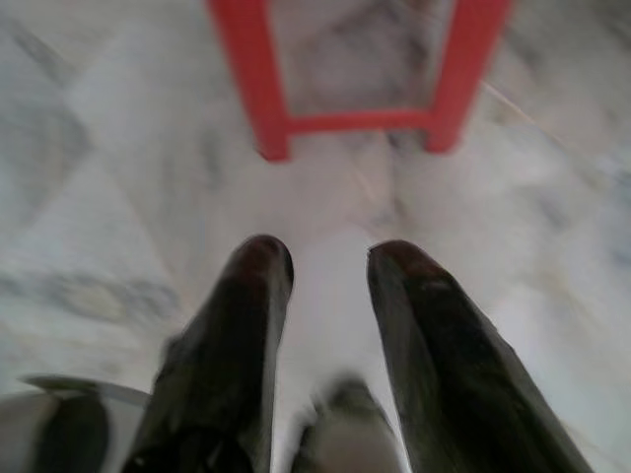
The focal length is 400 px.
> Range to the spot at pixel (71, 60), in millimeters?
I'd estimate 850 millimeters.
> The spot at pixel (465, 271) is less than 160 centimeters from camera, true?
yes
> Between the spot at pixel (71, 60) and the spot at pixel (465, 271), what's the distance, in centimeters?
My estimate is 90.1 centimeters.
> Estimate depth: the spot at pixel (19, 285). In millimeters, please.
734 millimeters or so.
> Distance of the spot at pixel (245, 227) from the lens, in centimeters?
68.5 centimeters from the camera.
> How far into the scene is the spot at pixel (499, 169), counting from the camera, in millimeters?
Looks like 655 millimeters.
